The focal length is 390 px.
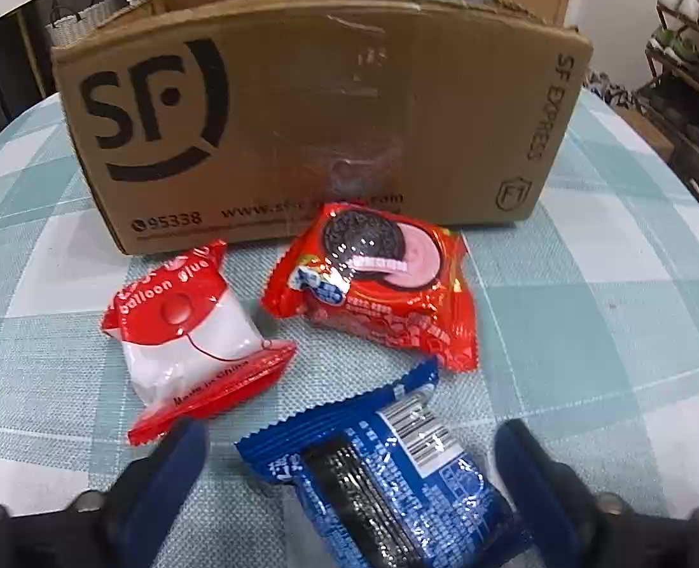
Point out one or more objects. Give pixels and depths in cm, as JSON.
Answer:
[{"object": "open cardboard box", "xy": [330, 103], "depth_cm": 14.5}, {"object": "blue cookie pack", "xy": [394, 517], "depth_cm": 10.1}, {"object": "red-and-white pack", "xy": [190, 332], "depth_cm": 14.3}, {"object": "red cookie pack", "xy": [381, 288], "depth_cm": 15.7}]

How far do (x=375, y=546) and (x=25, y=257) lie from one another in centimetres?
27.5

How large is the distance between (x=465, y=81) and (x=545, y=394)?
14.4cm

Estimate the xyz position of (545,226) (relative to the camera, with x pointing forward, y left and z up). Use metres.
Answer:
(0.234, -0.129, 0.040)

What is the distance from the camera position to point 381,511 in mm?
102

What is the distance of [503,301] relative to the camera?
0.19 meters

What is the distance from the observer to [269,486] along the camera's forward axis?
5.26 inches

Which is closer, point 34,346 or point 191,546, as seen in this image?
point 191,546

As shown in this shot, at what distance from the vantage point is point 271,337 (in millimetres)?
175

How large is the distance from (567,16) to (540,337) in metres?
3.55

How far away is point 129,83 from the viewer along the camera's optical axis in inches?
4.68

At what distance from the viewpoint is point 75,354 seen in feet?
0.53

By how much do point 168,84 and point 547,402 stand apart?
8.26 inches

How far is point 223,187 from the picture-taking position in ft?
0.55

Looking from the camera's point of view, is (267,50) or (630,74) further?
(630,74)

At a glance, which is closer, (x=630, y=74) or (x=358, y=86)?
(x=358, y=86)

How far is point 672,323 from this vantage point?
0.19 metres

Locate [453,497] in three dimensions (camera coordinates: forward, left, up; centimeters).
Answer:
(10.6, -3.2, -6.6)
